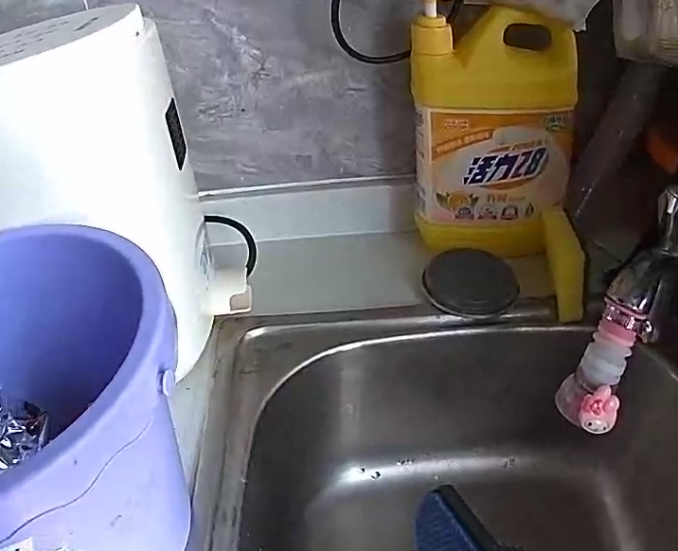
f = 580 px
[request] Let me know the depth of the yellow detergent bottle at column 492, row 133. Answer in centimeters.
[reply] 44.9 cm.
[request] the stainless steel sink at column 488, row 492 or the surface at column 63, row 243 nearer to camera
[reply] The surface at column 63, row 243.
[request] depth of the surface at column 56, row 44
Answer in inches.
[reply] 10.9 in.
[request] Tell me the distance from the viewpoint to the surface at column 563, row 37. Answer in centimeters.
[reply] 42.0 cm.
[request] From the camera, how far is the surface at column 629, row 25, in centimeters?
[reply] 40.1 cm.
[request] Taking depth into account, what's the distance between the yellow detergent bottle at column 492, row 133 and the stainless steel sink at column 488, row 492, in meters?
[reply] 0.304 m.
